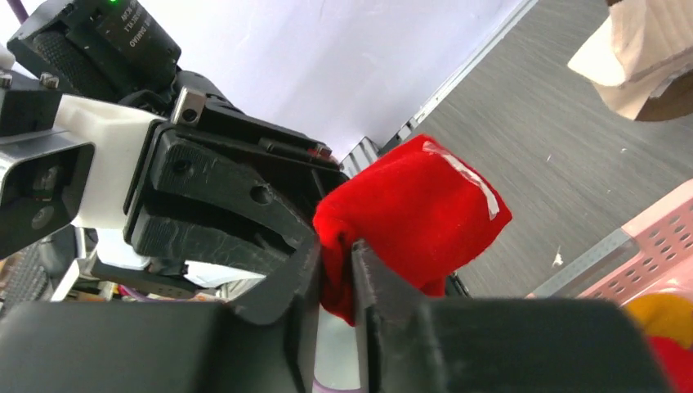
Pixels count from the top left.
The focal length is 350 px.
Q1. Report the distance the pink perforated plastic basket located at <658, 270> lies ahead of the fingertips along the gripper's heading.
A1. around 5.7 centimeters

Q2. If you want to line up with the pink perforated plastic basket located at <658, 270>, is it a left or a right move?
A2. right

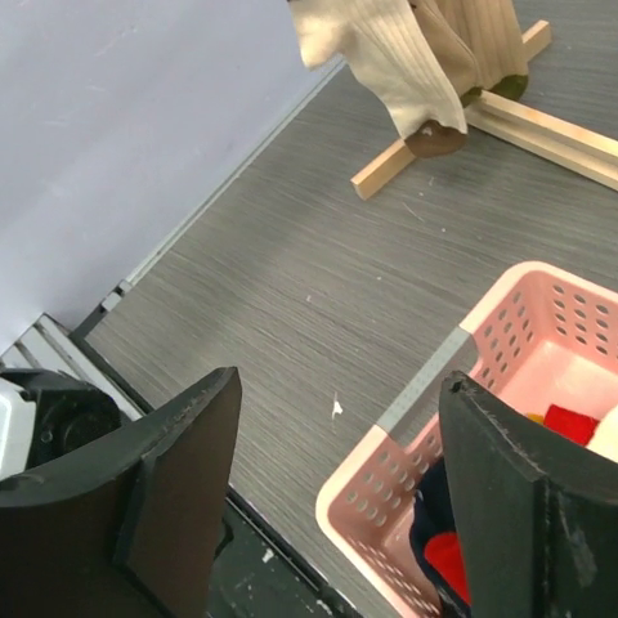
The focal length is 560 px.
Q3. Report the distance the pink basket located at <578, 348> lies ahead of the fingertips along the gripper's heading.
A3. around 14.7 centimeters

Q4. If you want to line up with the cream-and-brown ribbed sock located at <366, 31>, is it a left or a right move?
A4. right

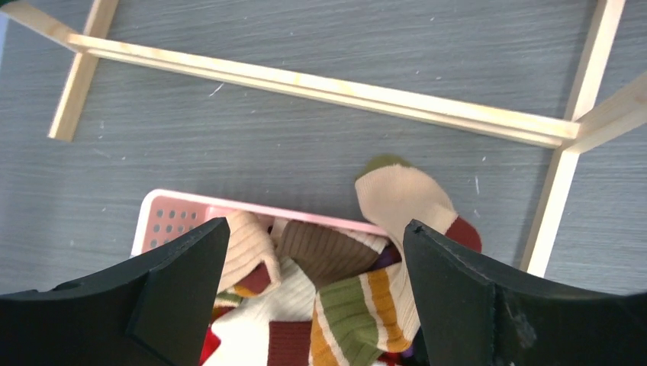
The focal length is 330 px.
Q5. Report the distance the wooden rack located at <591, 125> lies ahead of the fingertips along the gripper's heading.
A5. around 9.2 centimeters

Q6. If you want to line up with the wooden rack located at <591, 125>, is it a left or a right move?
A6. right

